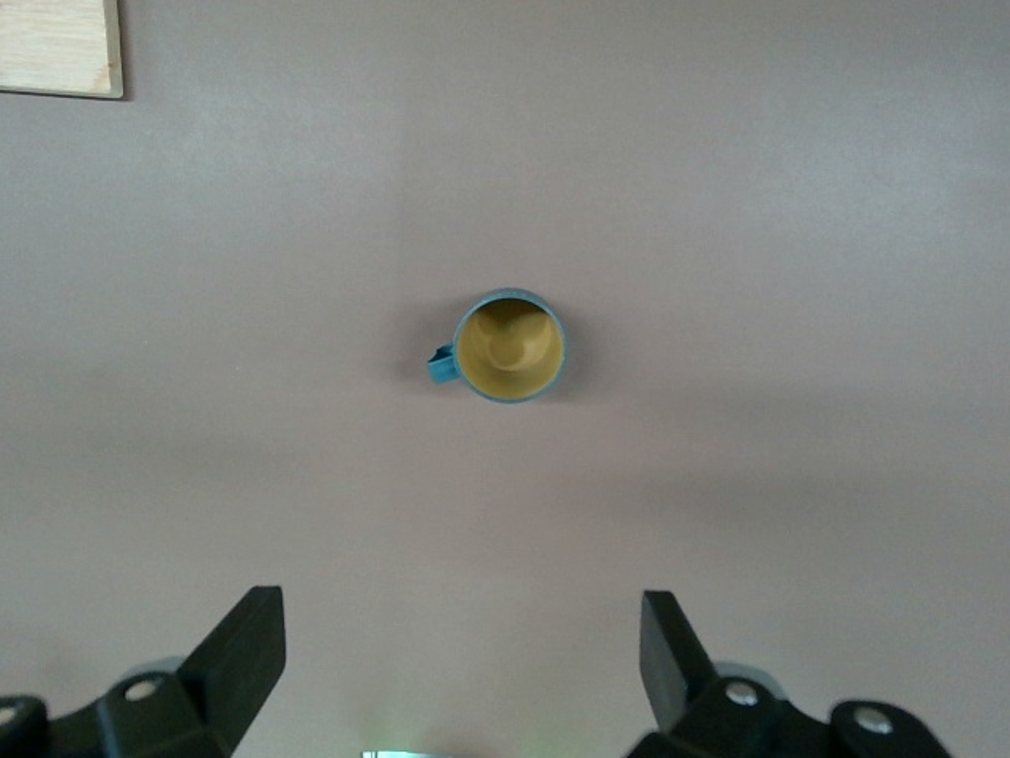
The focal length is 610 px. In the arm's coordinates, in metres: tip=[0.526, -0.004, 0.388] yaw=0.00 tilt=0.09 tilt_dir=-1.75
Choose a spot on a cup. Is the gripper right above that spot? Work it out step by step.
Cup: at (507, 351)
Spot straight below the gripper: (499, 359)
Gap right in the image: about 0.007 m
Gap up in the image: about 0.006 m
Image right, in the arm's axes = (cos(yaw), sin(yaw)) = (cos(0.00), sin(0.00)) = (1.000, 0.000)
Image up, in the arm's axes = (-sin(yaw), cos(yaw)) = (0.000, 1.000)
Move = gap right * image right + gap up * image up = 0.007 * (1.000, 0.000) + 0.006 * (0.000, 1.000) = (0.007, 0.006) m
Target = tip + move = (0.526, -0.004) + (0.007, 0.006) = (0.533, 0.002) m
Distance to move = sqrt(0.007^2 + 0.006^2) = 0.009 m
Lined up (within 0.02 m)? 0.009 < 0.02, so yes
